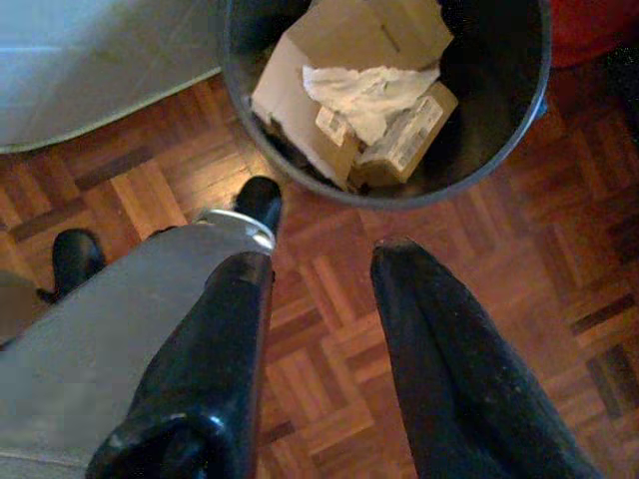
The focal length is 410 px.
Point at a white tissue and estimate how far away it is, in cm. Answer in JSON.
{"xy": [369, 95], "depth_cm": 49.6}
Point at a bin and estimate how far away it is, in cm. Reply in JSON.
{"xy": [495, 62], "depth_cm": 41.9}
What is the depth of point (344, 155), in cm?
49.7
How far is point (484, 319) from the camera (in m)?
0.066
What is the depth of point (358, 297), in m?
0.677
